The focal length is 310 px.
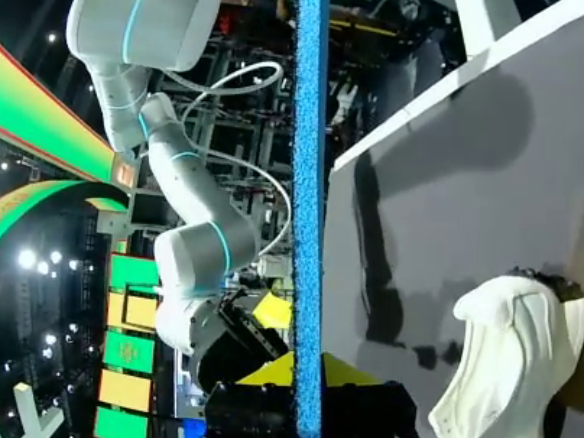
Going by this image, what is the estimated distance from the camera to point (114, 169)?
18.779 ft

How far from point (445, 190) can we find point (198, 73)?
8.274 feet

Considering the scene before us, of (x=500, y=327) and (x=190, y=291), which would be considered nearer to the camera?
(x=500, y=327)

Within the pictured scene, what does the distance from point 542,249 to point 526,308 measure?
0.342ft

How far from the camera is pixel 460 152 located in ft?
1.255

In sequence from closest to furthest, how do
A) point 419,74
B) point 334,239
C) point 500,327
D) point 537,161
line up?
1. point 500,327
2. point 537,161
3. point 334,239
4. point 419,74

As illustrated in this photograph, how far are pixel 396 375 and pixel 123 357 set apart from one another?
7.092 m

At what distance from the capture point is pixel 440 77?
1.555m

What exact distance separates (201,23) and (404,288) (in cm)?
48.9

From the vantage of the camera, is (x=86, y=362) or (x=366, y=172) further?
(x=86, y=362)

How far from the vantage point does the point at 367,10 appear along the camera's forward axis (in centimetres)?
187.9

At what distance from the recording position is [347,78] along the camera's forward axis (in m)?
2.855

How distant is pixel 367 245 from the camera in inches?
25.67

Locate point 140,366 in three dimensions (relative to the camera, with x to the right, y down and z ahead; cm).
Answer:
(-349.2, 318.8, 570.4)

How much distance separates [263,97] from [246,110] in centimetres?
19.9

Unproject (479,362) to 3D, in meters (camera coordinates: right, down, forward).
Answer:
(0.158, 0.121, 0.205)

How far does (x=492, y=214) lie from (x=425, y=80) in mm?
1808

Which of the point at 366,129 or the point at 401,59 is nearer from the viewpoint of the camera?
the point at 401,59

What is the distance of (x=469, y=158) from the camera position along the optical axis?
36.3cm

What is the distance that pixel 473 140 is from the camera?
356 mm

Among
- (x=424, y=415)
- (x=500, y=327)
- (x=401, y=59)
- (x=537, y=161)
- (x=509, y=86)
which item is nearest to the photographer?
(x=500, y=327)

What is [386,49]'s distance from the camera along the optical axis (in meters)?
2.340

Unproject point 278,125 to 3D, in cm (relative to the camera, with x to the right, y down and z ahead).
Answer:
(-12.3, -77.2, 244.0)
